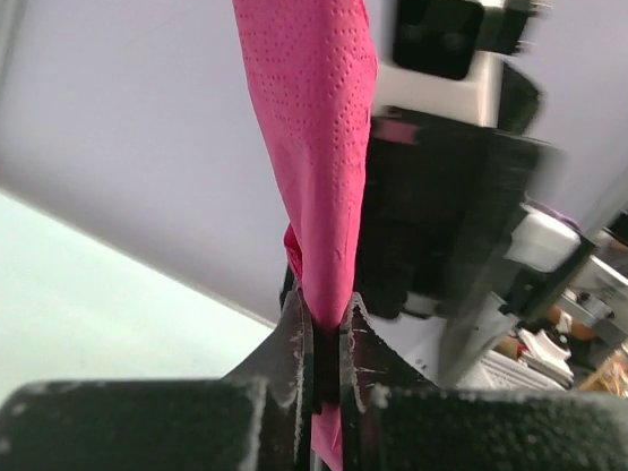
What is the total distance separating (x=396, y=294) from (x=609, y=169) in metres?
0.773

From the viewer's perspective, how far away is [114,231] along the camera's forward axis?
868 mm

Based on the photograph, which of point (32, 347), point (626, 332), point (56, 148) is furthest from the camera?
point (626, 332)

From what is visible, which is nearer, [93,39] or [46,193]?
[93,39]

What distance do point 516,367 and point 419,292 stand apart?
104.8 cm

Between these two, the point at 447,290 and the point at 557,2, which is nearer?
the point at 447,290

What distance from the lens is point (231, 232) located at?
2.820 ft

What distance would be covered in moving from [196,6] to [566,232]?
2.075ft

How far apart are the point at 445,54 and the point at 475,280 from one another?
0.104 meters

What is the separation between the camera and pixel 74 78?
2.507 ft

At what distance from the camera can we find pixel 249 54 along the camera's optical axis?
10.0 centimetres

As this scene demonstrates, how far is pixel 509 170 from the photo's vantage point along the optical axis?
186mm

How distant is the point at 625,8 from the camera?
27.11 inches

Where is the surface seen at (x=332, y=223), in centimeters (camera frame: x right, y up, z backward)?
(0.4, 0.3, -10.5)

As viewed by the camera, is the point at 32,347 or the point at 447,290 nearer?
the point at 447,290

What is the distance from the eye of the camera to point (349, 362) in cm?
8.6

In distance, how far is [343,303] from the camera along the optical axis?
0.115m

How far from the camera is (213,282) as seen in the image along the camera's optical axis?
0.902 m

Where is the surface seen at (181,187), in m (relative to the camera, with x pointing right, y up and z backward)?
(-0.243, 0.088, -0.829)

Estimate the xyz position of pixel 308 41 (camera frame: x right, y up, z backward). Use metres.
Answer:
(-0.001, 0.040, -0.091)

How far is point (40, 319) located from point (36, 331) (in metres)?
0.022

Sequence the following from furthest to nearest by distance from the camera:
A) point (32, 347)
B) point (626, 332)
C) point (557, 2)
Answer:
point (626, 332) > point (557, 2) > point (32, 347)
